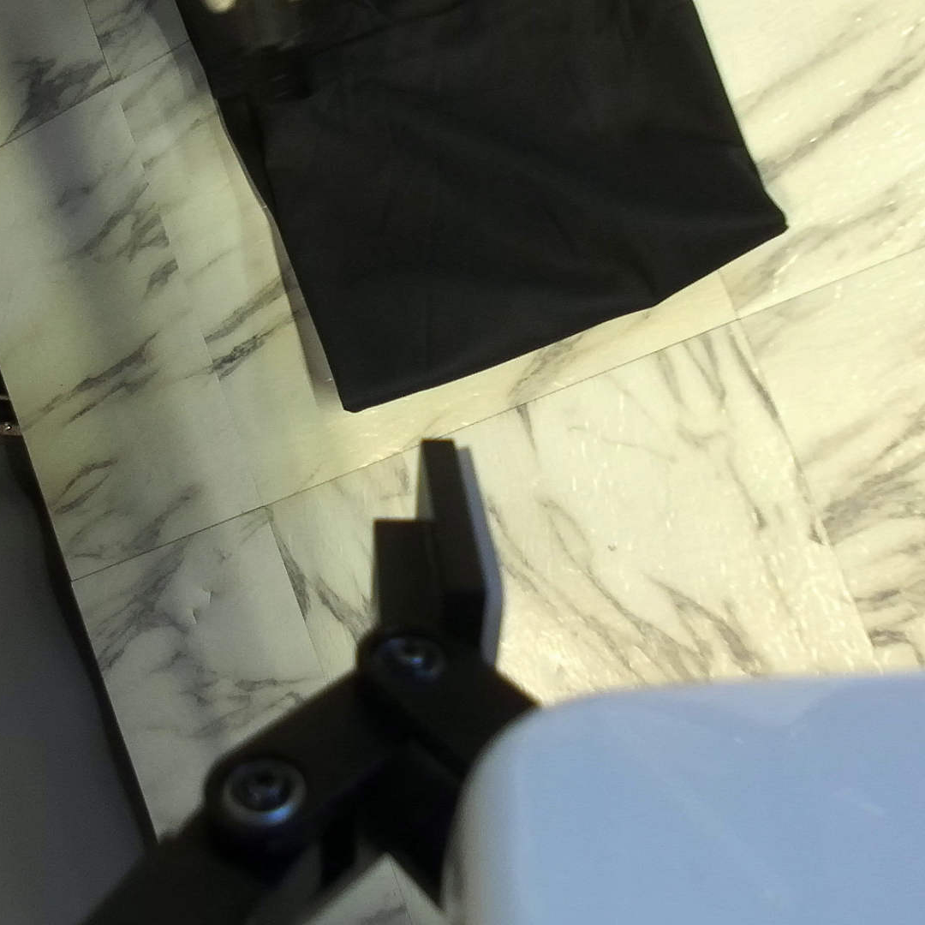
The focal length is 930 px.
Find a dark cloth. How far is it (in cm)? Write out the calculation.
Pixel: (510, 175)
Edges: (281, 233), (710, 56)
Size in pixels = √((710 - 281)² + (233 - 56)²) = 464 px
True size ≈ 26.5 cm
Depth = focal length · true size / size in pixels = 930 · 26.5 / 464 = 53.1 cm
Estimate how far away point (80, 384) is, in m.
0.65
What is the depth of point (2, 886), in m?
0.52
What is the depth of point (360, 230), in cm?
57.3
